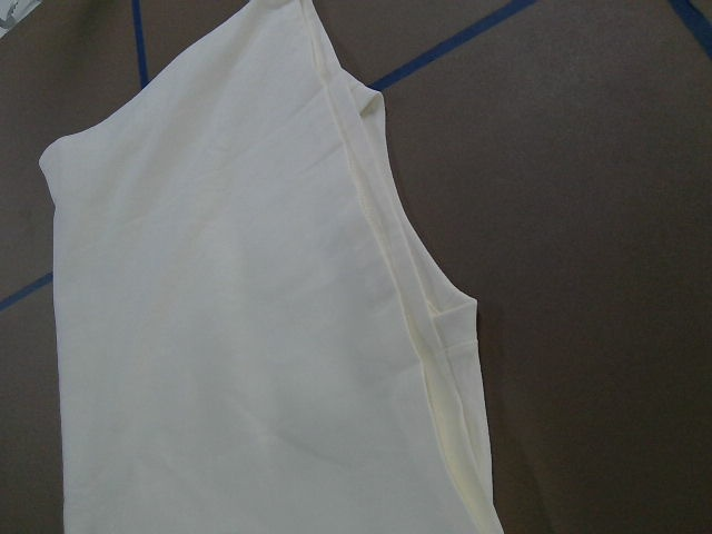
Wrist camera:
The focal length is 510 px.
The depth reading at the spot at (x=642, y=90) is 288 millimetres.
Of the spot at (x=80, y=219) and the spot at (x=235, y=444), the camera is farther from the spot at (x=80, y=219).
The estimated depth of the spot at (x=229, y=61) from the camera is 453 millimetres.
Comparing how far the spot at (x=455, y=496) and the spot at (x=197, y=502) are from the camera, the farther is the spot at (x=197, y=502).
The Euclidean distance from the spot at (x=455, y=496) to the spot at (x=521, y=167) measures 190 millimetres.
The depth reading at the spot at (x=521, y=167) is 307 millimetres.
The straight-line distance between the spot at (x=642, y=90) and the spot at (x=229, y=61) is 329 millimetres.
